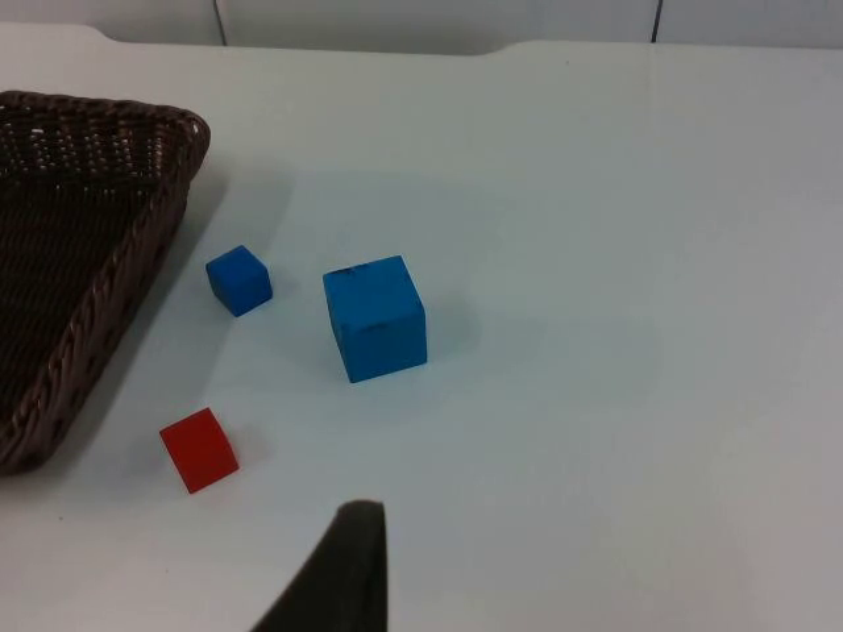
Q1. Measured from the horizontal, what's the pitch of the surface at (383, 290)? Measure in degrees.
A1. 0°.

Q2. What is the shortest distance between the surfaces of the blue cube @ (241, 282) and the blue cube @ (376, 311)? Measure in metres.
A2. 0.054 m.

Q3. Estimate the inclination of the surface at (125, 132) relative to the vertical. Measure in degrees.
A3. 18°.

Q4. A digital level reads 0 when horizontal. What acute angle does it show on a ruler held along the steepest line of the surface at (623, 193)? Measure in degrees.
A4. 0°.

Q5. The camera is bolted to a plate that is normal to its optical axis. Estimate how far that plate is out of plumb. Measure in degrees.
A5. 48°.

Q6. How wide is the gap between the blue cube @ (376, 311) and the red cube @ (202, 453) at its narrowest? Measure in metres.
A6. 0.078 m.

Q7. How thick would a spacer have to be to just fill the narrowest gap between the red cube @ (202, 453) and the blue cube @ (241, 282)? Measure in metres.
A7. 0.094 m.

